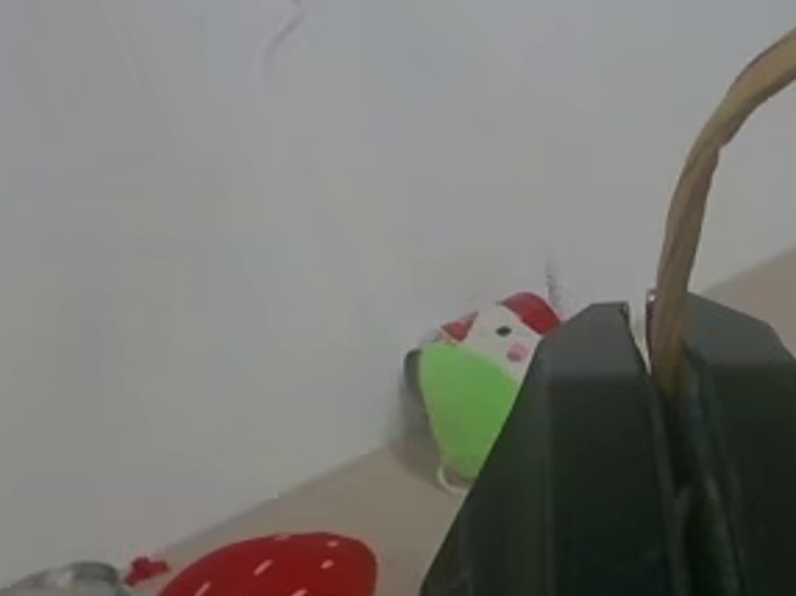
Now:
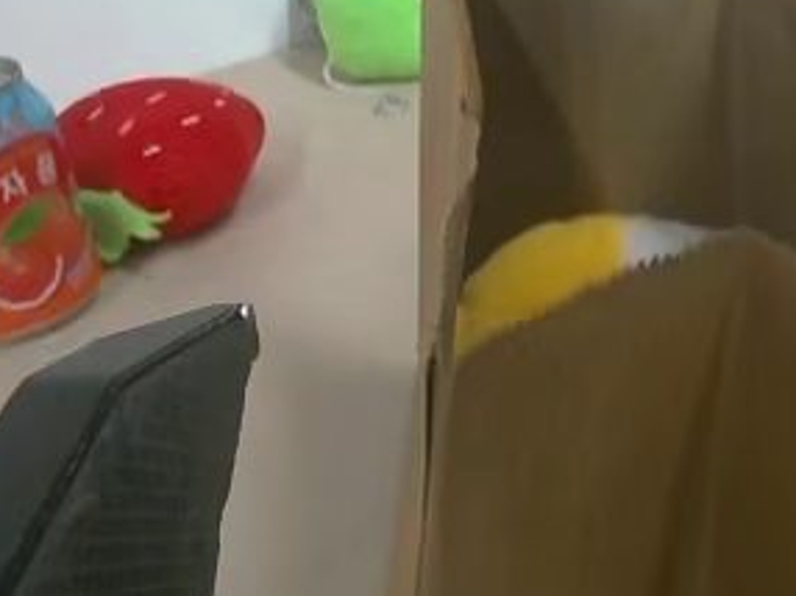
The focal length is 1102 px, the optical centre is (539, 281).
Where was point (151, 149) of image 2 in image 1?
out of view
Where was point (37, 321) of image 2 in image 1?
out of view
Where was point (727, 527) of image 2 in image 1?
out of view
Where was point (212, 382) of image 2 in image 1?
on the gripper
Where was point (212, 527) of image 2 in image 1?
on the gripper
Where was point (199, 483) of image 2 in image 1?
on the gripper
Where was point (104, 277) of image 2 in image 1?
out of view
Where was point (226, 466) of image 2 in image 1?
on the gripper
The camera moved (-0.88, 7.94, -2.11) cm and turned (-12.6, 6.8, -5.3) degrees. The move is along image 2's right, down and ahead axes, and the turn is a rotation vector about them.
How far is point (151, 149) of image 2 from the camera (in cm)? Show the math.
Match in image 1: out of view, so can't triangulate
Depth ≈ 42.4 cm
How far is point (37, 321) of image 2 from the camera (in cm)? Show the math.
Match in image 1: out of view, so can't triangulate
Depth ≈ 38.5 cm
